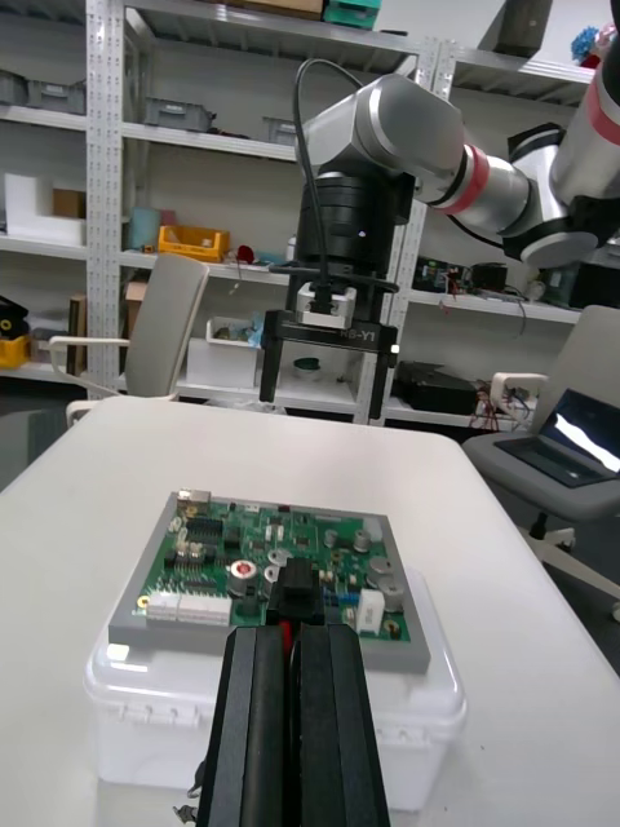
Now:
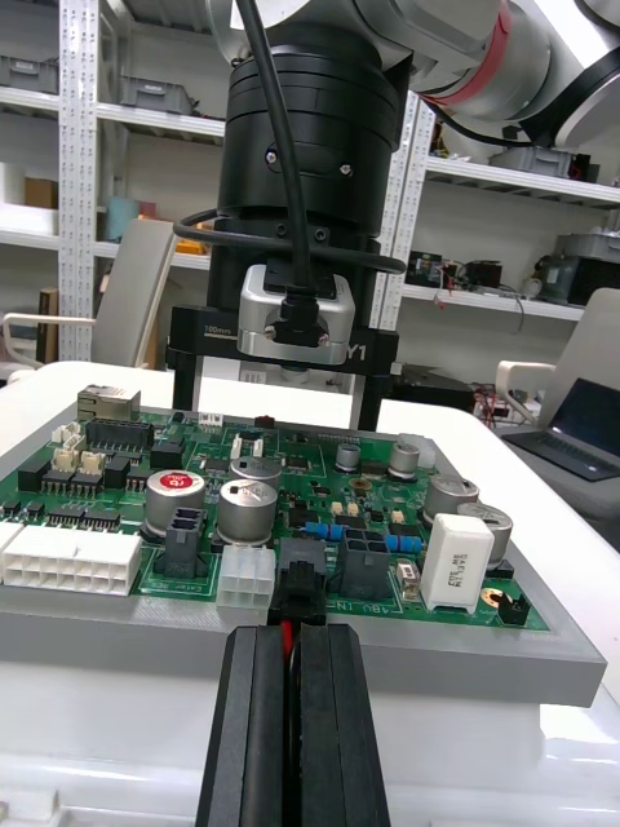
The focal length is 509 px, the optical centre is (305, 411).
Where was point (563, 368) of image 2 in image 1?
[555, 378]
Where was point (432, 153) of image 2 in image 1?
hidden
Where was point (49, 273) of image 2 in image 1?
[77, 278]
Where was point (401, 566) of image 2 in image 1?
[347, 610]
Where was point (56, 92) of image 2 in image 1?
[83, 113]
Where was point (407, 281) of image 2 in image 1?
[414, 286]
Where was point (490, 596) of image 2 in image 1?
[388, 625]
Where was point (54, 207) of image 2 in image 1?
[82, 218]
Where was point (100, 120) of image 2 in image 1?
[124, 138]
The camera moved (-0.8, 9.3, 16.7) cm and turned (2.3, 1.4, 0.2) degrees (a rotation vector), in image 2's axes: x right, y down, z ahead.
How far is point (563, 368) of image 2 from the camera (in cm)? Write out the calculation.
Same point in image 1: (555, 378)
Lens distortion: small
Without the rotation = (555, 378) rotated by (-2.3, -1.4, -0.2) degrees = (539, 398)
Parallax in y = 398 - 368 = 30 px
Pixels from centre = 398 - 411 = -13 px
Depth = (focal length × move down - pixels from centre × move ahead) / parallax = (509 × 9.3 - (-13) × 16.7) / 30 = (4733.7 - (-217.1)) / 30 = 4950.8 / 30 = 165.0 cm
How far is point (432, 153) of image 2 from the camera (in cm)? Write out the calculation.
Same point in image 1: hidden, so can't triangulate
Depth ≈ 230.0 cm
